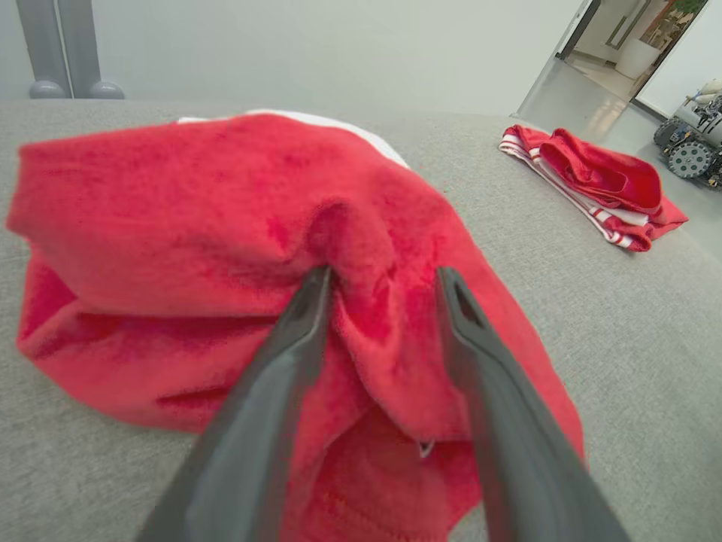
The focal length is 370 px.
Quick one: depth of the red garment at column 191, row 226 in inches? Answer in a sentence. The red garment at column 191, row 226 appears at a camera distance of 3 inches.
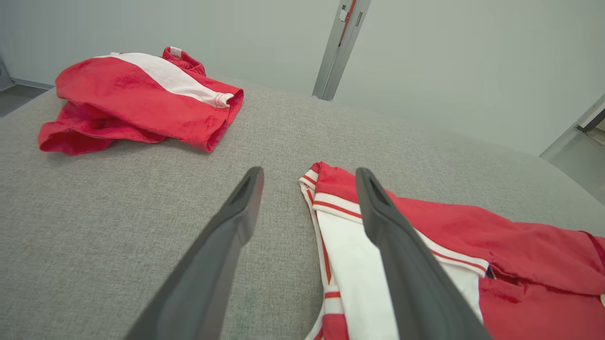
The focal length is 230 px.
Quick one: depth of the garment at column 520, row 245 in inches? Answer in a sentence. The garment at column 520, row 245 appears at a camera distance of 9 inches.
